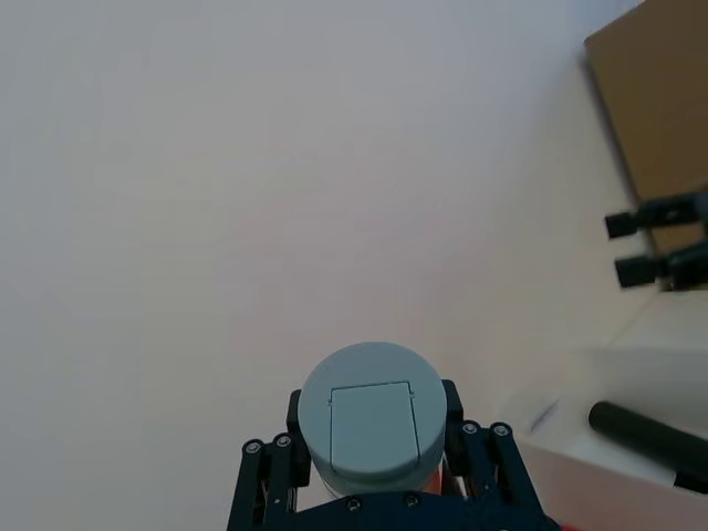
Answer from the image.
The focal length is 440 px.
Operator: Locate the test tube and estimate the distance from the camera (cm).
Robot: Not in view.
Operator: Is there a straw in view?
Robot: Nope.
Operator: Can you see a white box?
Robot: Yep.
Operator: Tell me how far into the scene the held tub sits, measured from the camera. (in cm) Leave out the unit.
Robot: 15.4
